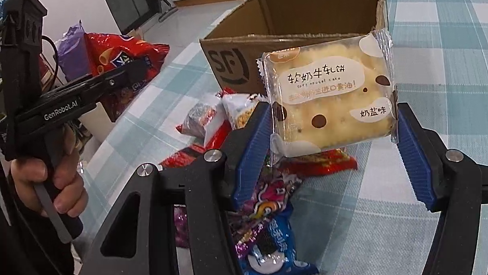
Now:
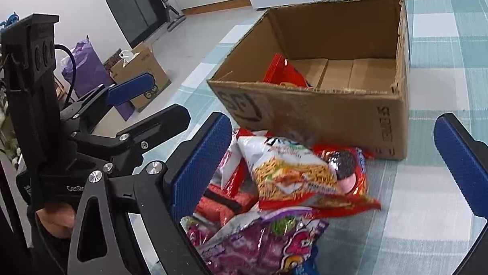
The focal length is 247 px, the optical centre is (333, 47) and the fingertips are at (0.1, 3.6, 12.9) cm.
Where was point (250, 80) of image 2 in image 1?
[242, 35]
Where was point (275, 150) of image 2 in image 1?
[257, 102]
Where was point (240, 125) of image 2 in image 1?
[226, 86]
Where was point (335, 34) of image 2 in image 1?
[319, 12]
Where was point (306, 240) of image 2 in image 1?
[281, 188]
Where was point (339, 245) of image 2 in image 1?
[314, 205]
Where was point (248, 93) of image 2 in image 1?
[239, 48]
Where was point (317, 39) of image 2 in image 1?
[302, 16]
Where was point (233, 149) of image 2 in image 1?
[217, 109]
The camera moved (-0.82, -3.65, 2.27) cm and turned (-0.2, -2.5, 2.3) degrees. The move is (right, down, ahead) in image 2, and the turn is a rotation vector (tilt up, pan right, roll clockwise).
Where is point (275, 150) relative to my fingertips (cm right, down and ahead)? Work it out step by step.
Same point in image 1: (257, 102)
Lens distortion: too large to triangulate
Depth ≈ 19.9 cm
Right of the camera ≈ -5.0 cm
Down from the camera ≈ 9.0 cm
From the fingertips = (right, down, depth) - fingertips = (-5.0, 9.0, 19.9) - (0.1, 3.6, 12.9) = (-5.1, 5.4, 7.0) cm
Between the fingers? no
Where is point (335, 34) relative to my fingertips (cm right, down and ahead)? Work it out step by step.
Same point in image 1: (319, 12)
Lens distortion: small
Corrected for the turn = (319, 12) rotated by (0.2, 2.5, -2.3) degrees = (328, 12)
Disparity in y = 12 - 34 = -22 px
Pixels from centre = 12 - 47 = -35 px
Depth = (focal length × move down - pixels from centre × move ahead) / disparity = (247 × (-3.65) - (-35) × 2.27) / (-22) = (-901.55 - (-79.45)) / (-22) = -822.1 / (-22) = 37.4 cm
Right of the camera = (x - centre x) × depth / focal length = (335 - 333) × 37.4 / 247 = 0.3 cm
Down from the camera = (y - centre y) × depth / focal length = (34 - 47) × 37.4 / 247 = -2.0 cm
From the fingertips = (right, down, depth) - fingertips = (0.3, -2.0, 37.4) - (0.1, 3.6, 12.9) = (0.2, -5.6, 24.5) cm
Between the fingers? no
